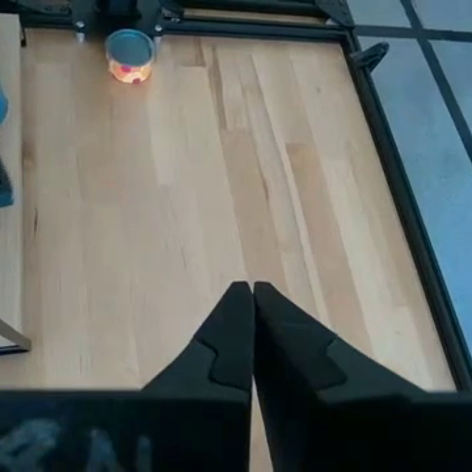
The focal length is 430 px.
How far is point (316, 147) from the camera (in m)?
0.61
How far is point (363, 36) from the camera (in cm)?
201.5
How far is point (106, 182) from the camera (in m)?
0.52
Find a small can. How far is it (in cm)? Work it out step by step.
Location: (130, 53)
Edges: (130, 29), (130, 83)
Size in pixels = 83 - 29 = 54 px
Physical size ≈ 7.2 cm
Depth = focal length · physical size / size in pixels = 430 · 7.2 / 54 = 57.3 cm
